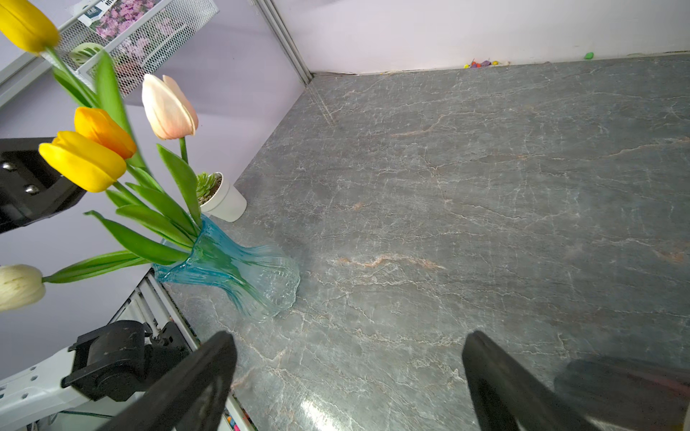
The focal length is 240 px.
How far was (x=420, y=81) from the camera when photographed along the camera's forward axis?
562 millimetres

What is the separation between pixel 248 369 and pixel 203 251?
22.0 centimetres

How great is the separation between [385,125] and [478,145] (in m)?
0.199

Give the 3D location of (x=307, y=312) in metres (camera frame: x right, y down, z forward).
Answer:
(-0.064, 0.154, 0.388)

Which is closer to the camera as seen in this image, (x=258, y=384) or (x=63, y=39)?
(x=258, y=384)

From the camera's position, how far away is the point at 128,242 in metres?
0.245

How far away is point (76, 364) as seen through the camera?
1.104 ft

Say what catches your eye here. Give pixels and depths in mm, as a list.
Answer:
- white succulent pot (223, 202): 544 mm

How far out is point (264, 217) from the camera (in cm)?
55.1

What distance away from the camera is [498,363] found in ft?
0.250

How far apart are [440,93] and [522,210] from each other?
29.8cm

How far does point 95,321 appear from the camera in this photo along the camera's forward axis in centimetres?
58.0

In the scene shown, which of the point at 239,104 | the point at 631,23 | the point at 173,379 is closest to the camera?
the point at 173,379

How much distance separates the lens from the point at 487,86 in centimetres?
46.9

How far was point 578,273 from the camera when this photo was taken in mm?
273

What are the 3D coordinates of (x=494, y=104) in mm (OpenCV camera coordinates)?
(268, -178, 440)

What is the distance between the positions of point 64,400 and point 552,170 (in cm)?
69.6

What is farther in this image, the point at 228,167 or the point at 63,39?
the point at 228,167
